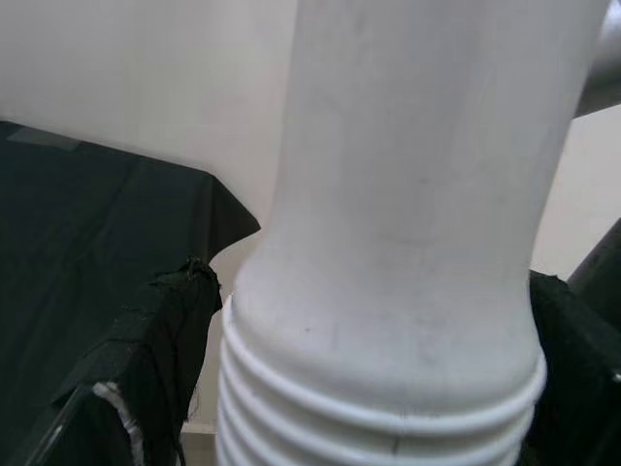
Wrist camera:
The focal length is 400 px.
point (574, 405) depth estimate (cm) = 6.4
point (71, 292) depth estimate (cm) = 26.0
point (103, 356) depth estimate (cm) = 6.2
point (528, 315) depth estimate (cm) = 7.0
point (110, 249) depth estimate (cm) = 30.4
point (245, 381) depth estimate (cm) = 6.0
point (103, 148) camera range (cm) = 42.4
